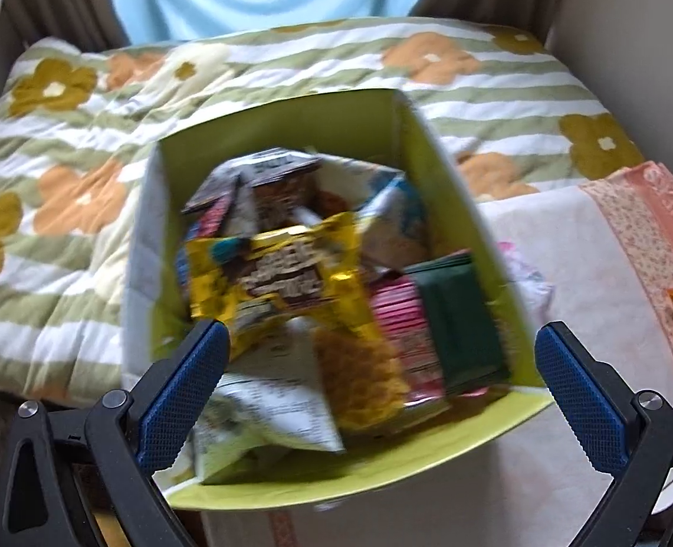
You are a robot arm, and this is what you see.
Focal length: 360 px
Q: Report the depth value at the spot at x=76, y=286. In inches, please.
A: 23.1
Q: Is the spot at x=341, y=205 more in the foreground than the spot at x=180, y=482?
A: no
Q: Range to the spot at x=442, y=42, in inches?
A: 37.1
